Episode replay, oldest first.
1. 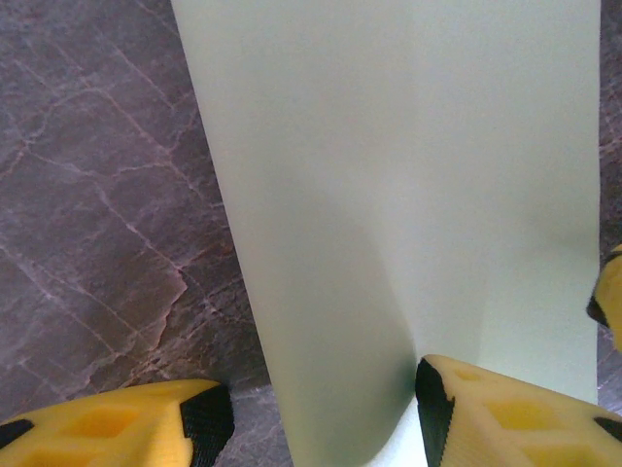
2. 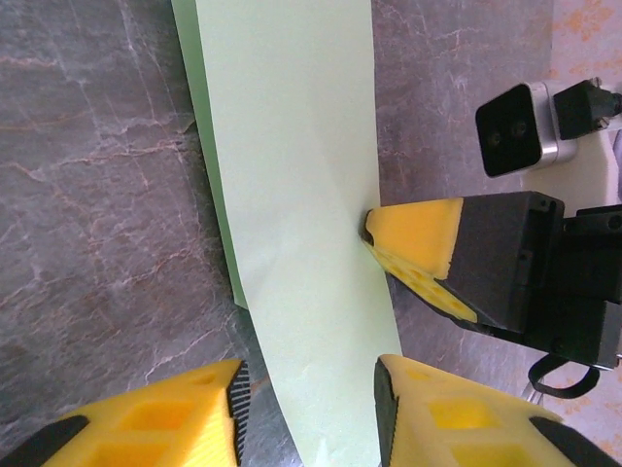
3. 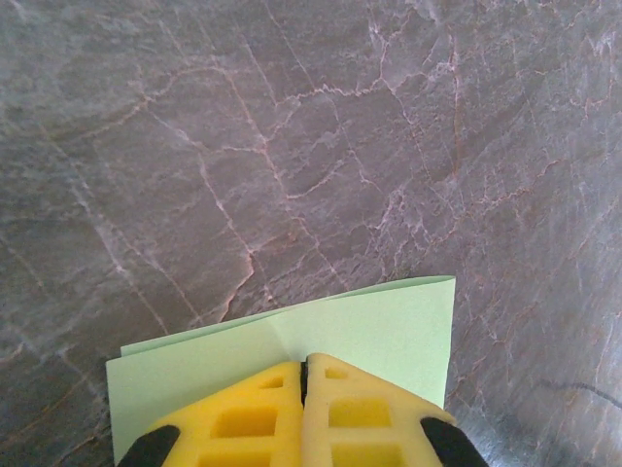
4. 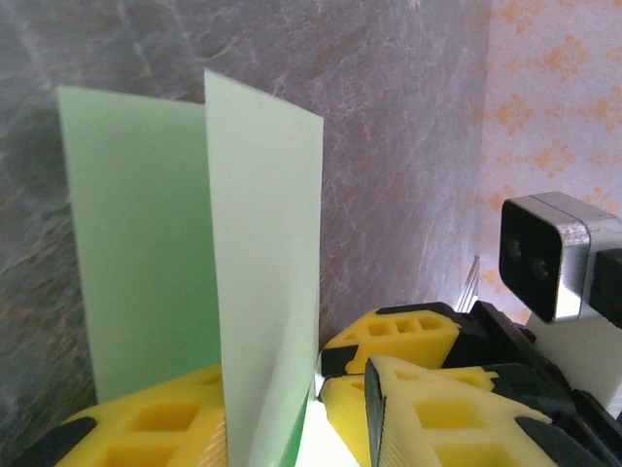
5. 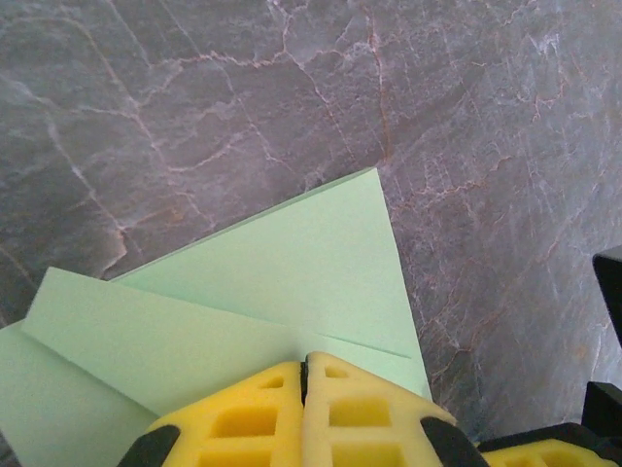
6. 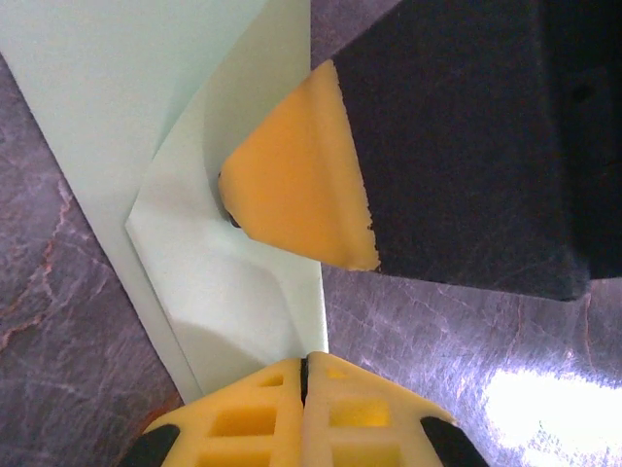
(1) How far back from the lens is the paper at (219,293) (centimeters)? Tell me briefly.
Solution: Maybe 9 cm.
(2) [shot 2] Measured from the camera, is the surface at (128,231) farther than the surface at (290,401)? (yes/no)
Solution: No
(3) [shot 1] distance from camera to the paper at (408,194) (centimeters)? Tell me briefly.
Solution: Its depth is about 8 cm.
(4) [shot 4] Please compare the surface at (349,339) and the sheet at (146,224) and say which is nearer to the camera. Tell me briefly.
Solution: That would be the sheet at (146,224).
